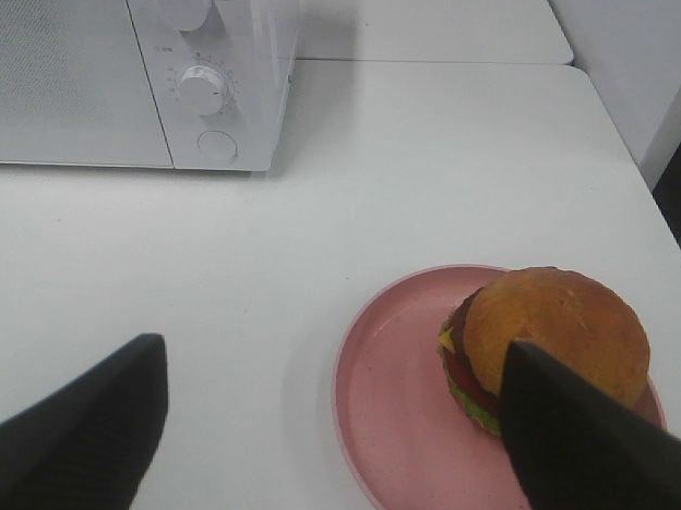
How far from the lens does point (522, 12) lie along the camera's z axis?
754mm

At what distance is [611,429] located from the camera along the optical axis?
85mm

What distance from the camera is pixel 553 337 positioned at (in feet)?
0.937

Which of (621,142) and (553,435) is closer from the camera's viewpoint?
(553,435)

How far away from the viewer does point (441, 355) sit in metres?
0.361

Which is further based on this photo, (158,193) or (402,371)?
(158,193)

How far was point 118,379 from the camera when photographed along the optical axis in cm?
9.4

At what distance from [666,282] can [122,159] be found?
0.479 metres

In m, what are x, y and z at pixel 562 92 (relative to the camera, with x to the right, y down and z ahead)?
(0.254, -0.187, 0.622)

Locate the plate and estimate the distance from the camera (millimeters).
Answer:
[394, 396], 364 millimeters

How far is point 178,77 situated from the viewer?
44.2cm

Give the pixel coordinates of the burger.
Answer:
[547,347]

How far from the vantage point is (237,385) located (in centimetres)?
37.9

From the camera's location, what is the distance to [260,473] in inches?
13.36

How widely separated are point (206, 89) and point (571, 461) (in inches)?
15.98

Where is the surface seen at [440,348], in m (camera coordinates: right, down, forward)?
(0.066, 0.061, 0.361)

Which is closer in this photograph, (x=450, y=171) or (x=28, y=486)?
(x=28, y=486)

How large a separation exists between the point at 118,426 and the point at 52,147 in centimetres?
47.9

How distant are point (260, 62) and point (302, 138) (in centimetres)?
13.5
